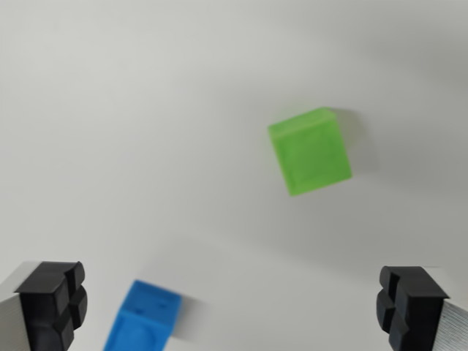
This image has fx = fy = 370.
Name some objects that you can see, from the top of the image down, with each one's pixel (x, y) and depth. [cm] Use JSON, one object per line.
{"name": "green block", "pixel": [309, 147], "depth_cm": 30.5}
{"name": "blue block", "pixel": [145, 319], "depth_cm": 35.4}

